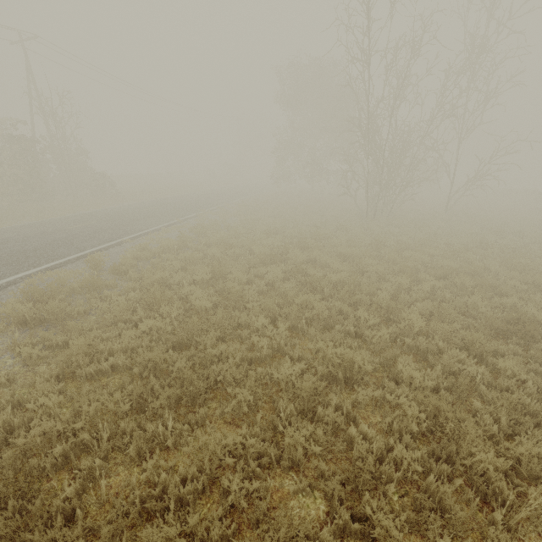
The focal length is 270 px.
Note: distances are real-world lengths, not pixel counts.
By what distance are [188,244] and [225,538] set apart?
10.7 meters

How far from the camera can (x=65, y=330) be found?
19.4 feet

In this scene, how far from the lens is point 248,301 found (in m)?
7.77

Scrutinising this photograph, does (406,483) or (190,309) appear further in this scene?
(190,309)

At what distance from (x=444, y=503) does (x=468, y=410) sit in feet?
6.52

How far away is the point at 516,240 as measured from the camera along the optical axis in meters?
14.6

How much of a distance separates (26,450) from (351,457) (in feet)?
14.3

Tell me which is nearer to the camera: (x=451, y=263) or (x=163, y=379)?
(x=163, y=379)

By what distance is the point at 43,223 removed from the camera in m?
15.0

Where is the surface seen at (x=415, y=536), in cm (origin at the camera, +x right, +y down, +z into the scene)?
(162, 297, 303)

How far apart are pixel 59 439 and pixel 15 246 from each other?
10404mm

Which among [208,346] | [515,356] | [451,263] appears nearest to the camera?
[208,346]

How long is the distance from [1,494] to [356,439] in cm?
421

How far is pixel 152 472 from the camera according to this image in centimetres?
336

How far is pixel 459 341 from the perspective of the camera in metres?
5.84

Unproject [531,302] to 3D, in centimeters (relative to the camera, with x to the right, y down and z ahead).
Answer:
(715, 87, 745)

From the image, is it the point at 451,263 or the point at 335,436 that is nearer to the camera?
the point at 335,436

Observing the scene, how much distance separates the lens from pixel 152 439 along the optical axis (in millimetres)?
3848

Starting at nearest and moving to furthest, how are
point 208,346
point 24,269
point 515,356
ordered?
point 208,346 < point 515,356 < point 24,269

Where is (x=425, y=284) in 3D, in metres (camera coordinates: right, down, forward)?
(4.63, 0.42, 8.12)

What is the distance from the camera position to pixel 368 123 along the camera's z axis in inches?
619

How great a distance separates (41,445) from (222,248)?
8280mm

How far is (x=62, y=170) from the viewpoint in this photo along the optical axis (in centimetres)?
2383
